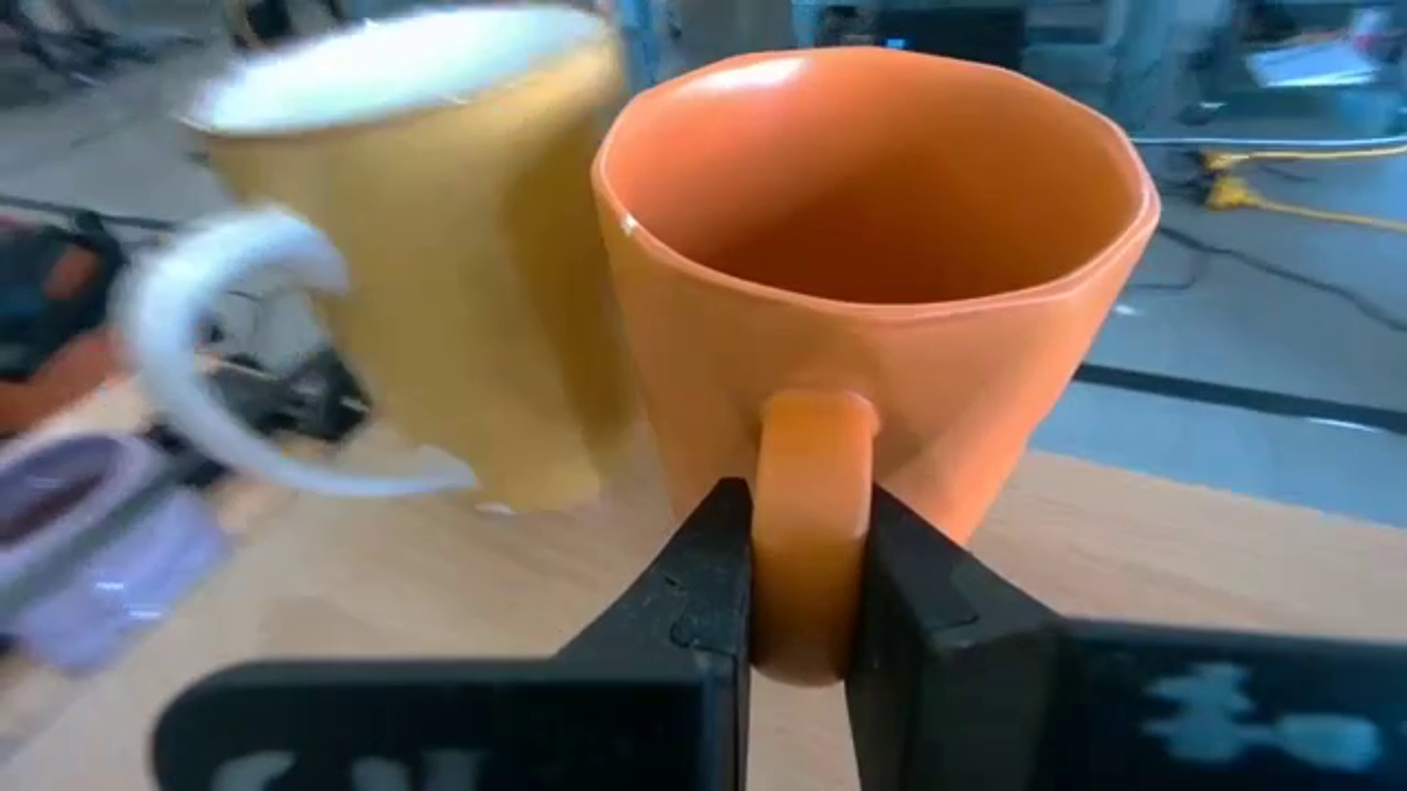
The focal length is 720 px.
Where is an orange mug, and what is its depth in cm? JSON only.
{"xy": [876, 209], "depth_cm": 15.1}
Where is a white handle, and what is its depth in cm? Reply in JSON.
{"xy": [256, 240], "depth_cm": 14.4}
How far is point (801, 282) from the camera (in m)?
0.16
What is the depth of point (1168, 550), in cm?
17.2
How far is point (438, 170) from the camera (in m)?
0.14
